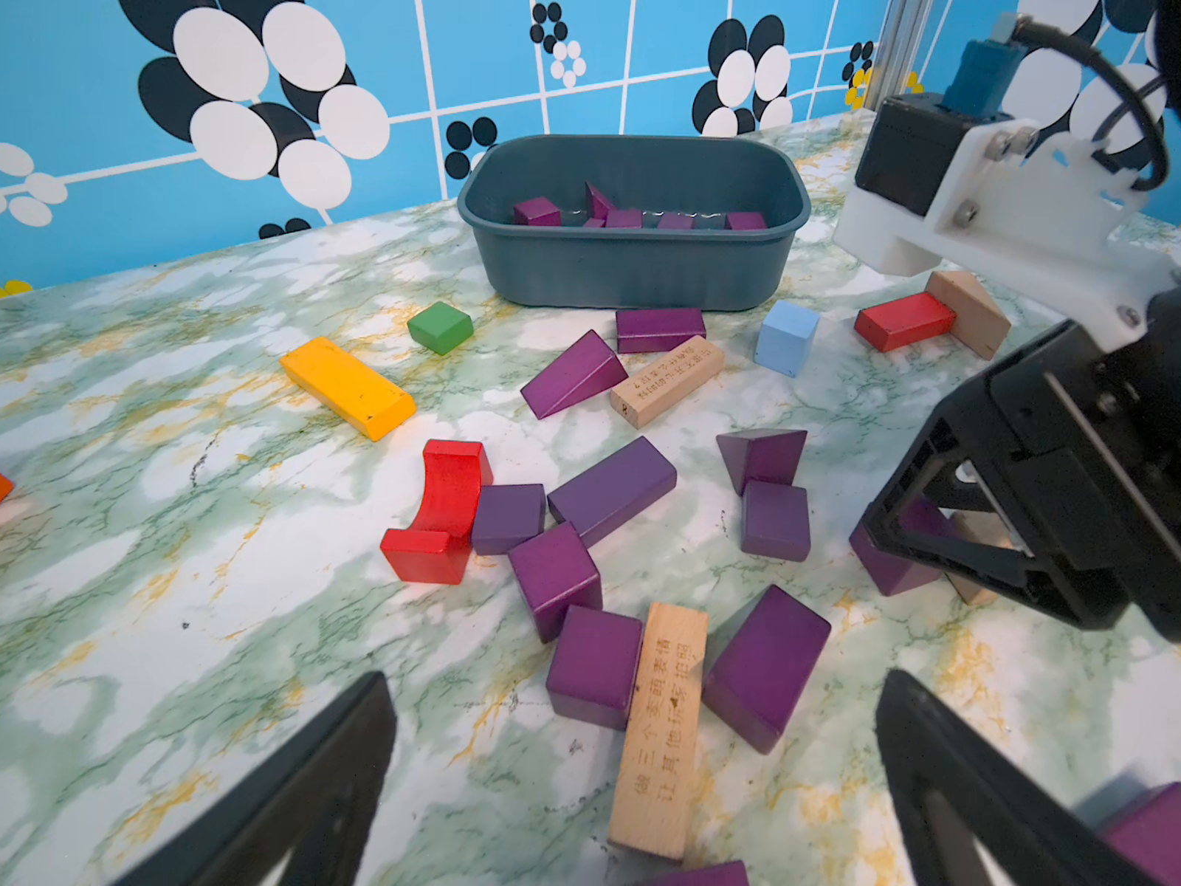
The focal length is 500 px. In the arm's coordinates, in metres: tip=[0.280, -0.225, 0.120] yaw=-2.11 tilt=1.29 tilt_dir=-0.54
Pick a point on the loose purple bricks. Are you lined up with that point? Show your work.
Loose purple bricks: at (613, 489)
Where the gripper would land if lowered straight down: (622, 812)
Gap right in the picture: about -0.005 m
Gap up in the picture: about 0.121 m
Picture right, in the arm's axes = (cos(yaw), sin(yaw)) = (cos(-2.11), sin(-2.11)) = (-0.513, -0.858)
Picture up, in the arm's axes = (-sin(yaw), cos(yaw)) = (0.858, -0.513)
Move = gap right * picture right + gap up * picture up = -0.005 * (-0.513, -0.858) + 0.121 * (0.858, -0.513) = (0.106, -0.058) m
New position = tip + move = (0.280, -0.225) + (0.106, -0.058) = (0.386, -0.283) m
Length of the move = sqrt(0.106^2 + (-0.058)^2) = 0.121 m
Lined up (within 0.02 m)? 0.121 >= 0.02, so no
